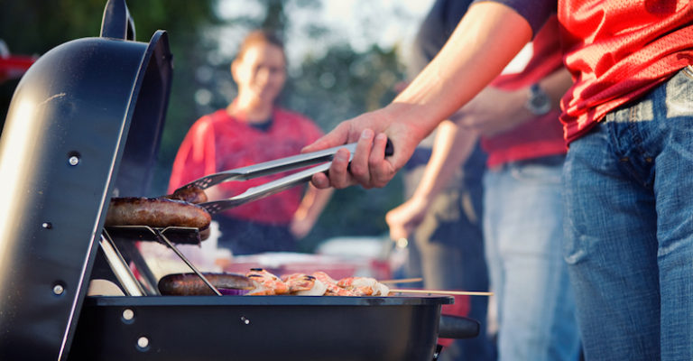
### Width across the person in red shirt at (x=254, y=146), please. Use m. Format: JSON
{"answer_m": 0.4}

### Which of the person in red shirt at (x=254, y=146) and the grilled sausage at (x=155, y=213) is at the greater distance from the camera? Format: JSON
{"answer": "person in red shirt"}

### Length of the tong handle at (x=275, y=166) (longest side), in m? Format: JSON
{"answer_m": 0.3}

### what's the real distance the person in red shirt at (x=254, y=146) to the tong handle at (x=275, y=166)
Use m. Format: JSON
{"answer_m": 1.6}

### check: width of the grilled sausage at (x=155, y=213) < 0.08m? Format: JSON
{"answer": true}

